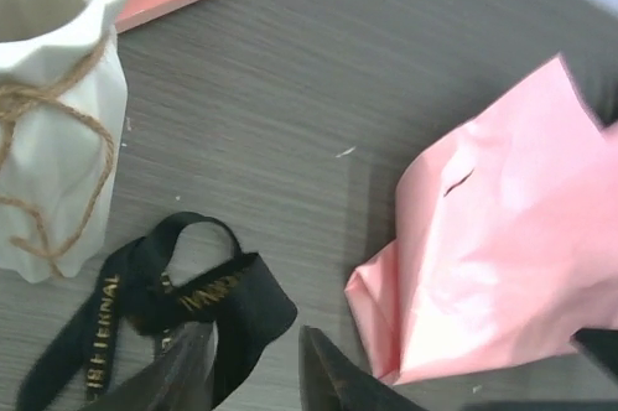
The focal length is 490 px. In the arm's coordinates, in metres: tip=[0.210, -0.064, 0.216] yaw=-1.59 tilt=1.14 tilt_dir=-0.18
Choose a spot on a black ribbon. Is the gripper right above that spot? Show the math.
Black ribbon: pixel (160, 307)
Where the gripper would land: (159, 370)
Gap right in the image ≈ -0.003 m
Gap up in the image ≈ 0.042 m
Image right, in the arm's axes = (cos(yaw), sin(yaw)) = (cos(-1.59), sin(-1.59)) = (-0.019, -1.000)
Image up, in the arm's axes = (-sin(yaw), cos(yaw)) = (1.000, -0.019)
Move = gap right · image right + gap up · image up = -0.003 · (-0.019, -1.000) + 0.042 · (1.000, -0.019) = (0.042, 0.002) m
Goal = tip + move = (0.210, -0.064) + (0.042, 0.002) = (0.252, -0.062) m
Distance to move = √(0.042² + 0.002²) = 0.042 m
Lined up (within 0.02 m)? 0.042 ≥ 0.02, so no
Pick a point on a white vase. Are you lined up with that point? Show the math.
White vase: pixel (61, 161)
Where the gripper would land: (159, 370)
Gap right in the image ≈ -0.061 m
Gap up in the image ≈ 0.057 m
Image right, in the arm's axes = (cos(yaw), sin(yaw)) = (cos(-1.59), sin(-1.59)) = (-0.019, -1.000)
Image up, in the arm's axes = (-sin(yaw), cos(yaw)) = (1.000, -0.019)
Move = gap right · image right + gap up · image up = -0.061 · (-0.019, -1.000) + 0.057 · (1.000, -0.019) = (0.058, 0.060) m
Goal = tip + move = (0.210, -0.064) + (0.058, 0.060) = (0.268, -0.004) m
Distance to move = √(0.058² + 0.060²) = 0.083 m
Lined up (within 0.02 m)? 0.083 ≥ 0.02, so no
